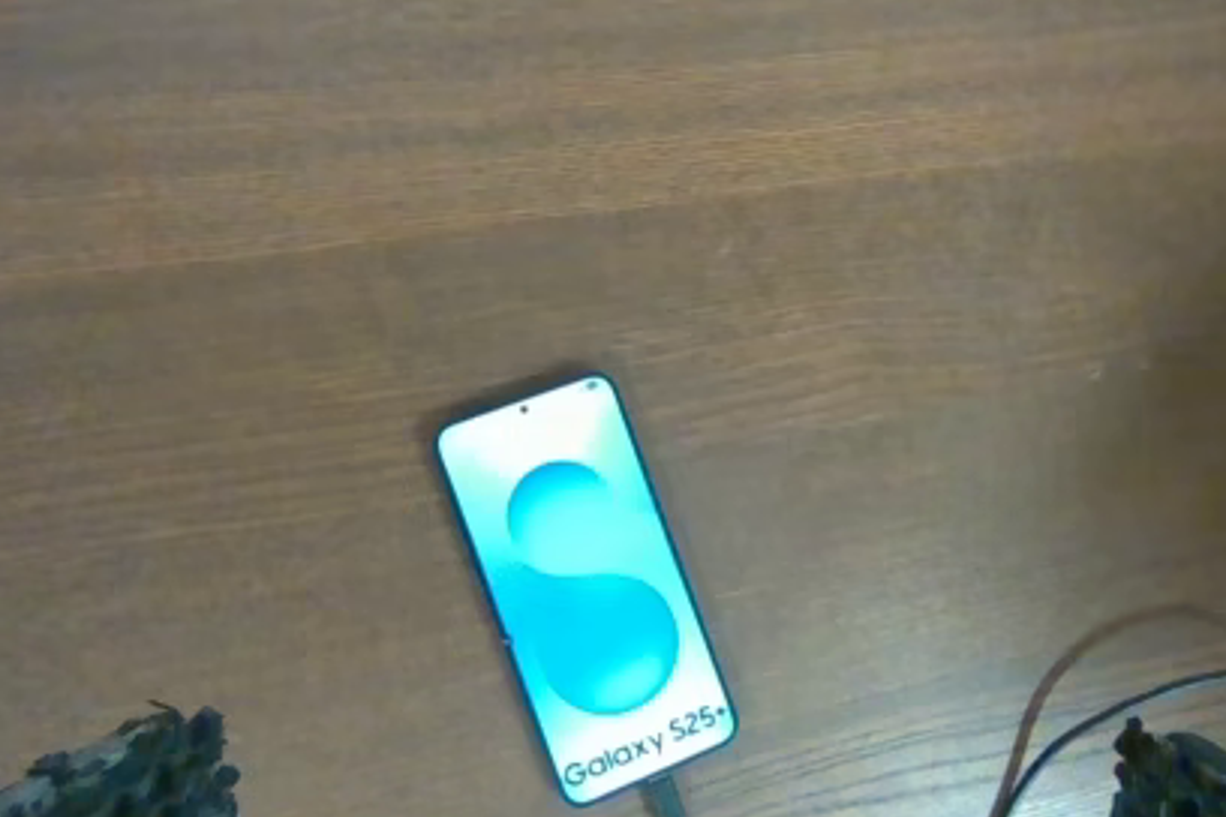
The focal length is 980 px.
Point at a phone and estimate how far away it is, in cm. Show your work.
Position in the image: (575, 551)
Opposite edges: (518, 401), (655, 773)
Span in the image = sqrt((655 - 518)**2 + (773 - 401)**2) = 396 px
True span ~ 15.7 cm
Distance from the camera = focal length * true span / span in the image = 980 * 15.7 / 396 = 38.9 cm
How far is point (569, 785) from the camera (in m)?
0.379
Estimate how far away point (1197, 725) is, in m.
0.451
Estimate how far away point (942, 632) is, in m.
0.426
